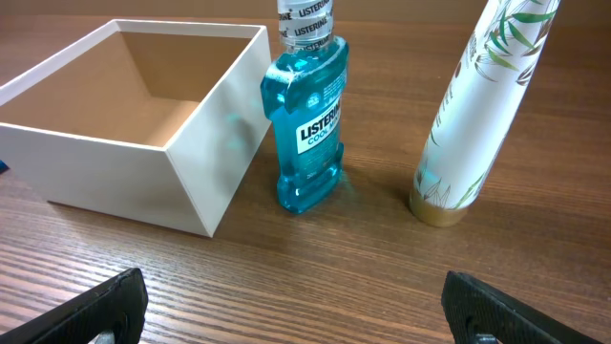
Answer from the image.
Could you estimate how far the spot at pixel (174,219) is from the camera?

0.25m

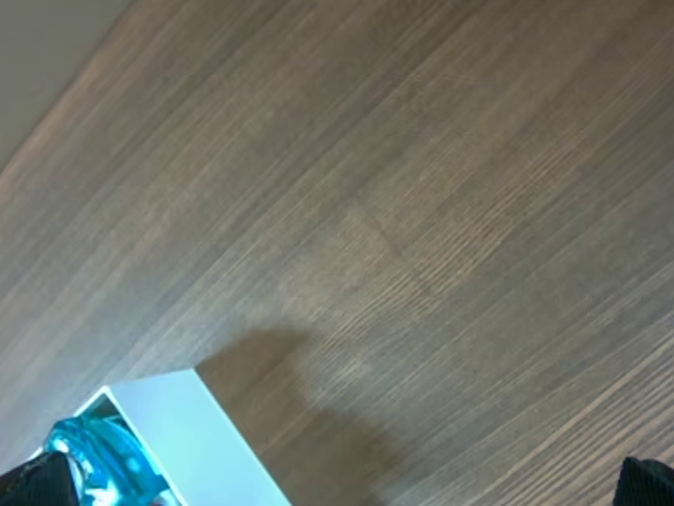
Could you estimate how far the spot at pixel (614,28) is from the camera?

0.39m

